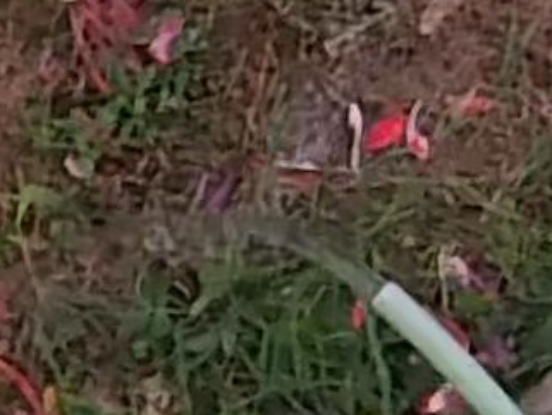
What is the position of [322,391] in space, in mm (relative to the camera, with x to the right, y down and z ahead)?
(29, 117, 825)

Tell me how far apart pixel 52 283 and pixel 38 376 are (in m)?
0.066

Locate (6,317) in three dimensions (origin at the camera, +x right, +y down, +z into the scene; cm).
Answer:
(-18.7, 7.6, 89.0)

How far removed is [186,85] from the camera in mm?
937

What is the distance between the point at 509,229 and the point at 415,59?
15.1cm

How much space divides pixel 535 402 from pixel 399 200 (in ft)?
0.623

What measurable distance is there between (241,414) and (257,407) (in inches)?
0.43

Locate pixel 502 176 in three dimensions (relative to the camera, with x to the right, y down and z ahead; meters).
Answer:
(0.164, -0.022, 0.949)

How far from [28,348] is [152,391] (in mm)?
103

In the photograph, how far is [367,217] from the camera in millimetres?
924

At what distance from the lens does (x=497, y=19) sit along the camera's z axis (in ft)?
3.285

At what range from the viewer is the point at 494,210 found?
93.0 centimetres

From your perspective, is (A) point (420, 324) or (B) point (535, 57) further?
(B) point (535, 57)

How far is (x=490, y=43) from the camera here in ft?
3.257

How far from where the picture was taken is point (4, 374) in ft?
2.882

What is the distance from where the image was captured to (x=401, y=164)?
94.9 centimetres

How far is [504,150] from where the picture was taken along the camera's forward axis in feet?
3.156

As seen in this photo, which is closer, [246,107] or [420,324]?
[420,324]

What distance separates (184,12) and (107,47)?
2.51 inches

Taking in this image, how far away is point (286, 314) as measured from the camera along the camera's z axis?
84.0cm
